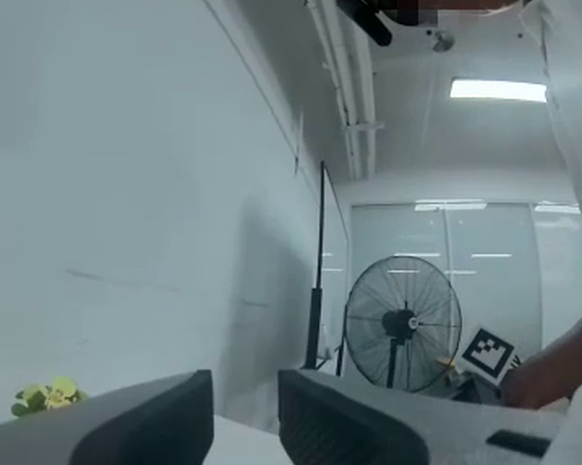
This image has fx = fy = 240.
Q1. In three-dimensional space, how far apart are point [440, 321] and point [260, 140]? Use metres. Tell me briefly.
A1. ~1.45m

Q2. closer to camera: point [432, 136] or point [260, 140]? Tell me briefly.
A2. Should be point [260, 140].

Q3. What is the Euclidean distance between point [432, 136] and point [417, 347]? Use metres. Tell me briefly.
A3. Approximately 2.76m.

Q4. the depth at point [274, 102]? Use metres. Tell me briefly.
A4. Roughly 1.43m.

